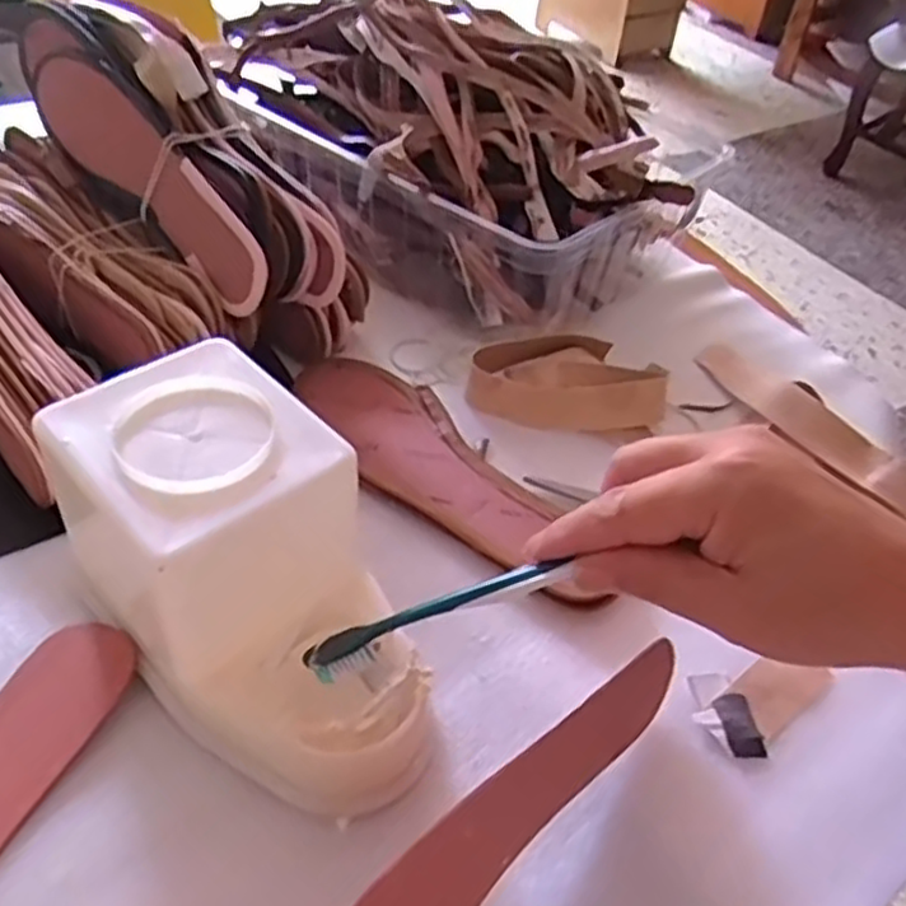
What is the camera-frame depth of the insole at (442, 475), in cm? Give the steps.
Edge pixels: (305, 368), (520, 562)
True size across the line of sight ≈ 17.3 cm
Apparent size = √((520 − 305)² + (562 − 368)²) = 290 px
Focal length ≈ 840 px
Depth = focal length × true size ÷ apparent size = 840 × 17.3 ÷ 290 = 50.1 cm
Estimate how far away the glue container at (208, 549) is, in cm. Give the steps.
Edge pixels: (160, 358), (344, 818)
True size across the line of sight ≈ 21.7 cm
Apparent size = √((344 − 160)² + (818 − 358)²) = 495 px
Depth = focal length × true size ÷ apparent size = 840 × 21.7 ÷ 495 = 36.8 cm
